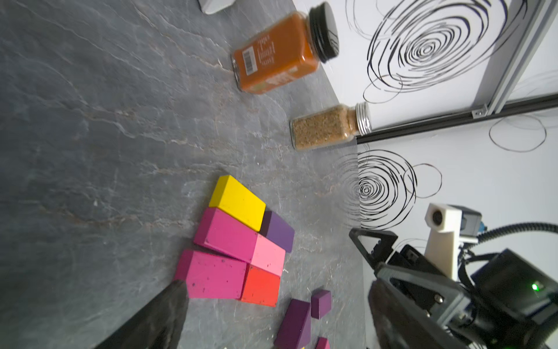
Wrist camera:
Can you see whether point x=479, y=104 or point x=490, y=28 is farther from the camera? point x=479, y=104
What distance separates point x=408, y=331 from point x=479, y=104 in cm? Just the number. 91.4
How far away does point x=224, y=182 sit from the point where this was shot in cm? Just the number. 17.6
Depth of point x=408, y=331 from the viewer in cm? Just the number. 6.8
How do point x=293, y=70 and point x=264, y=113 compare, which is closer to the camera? point x=293, y=70
